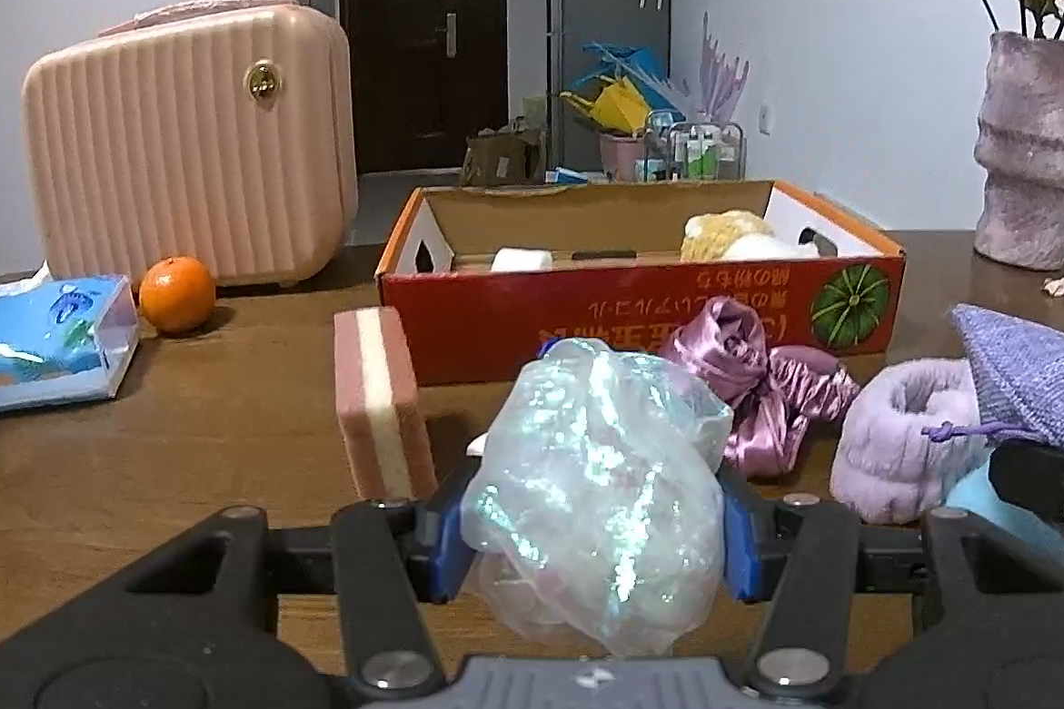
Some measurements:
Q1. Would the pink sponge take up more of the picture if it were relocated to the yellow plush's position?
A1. No.

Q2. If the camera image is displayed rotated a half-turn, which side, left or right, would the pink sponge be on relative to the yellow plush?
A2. Right.

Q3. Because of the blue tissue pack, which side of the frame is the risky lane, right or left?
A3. Left.

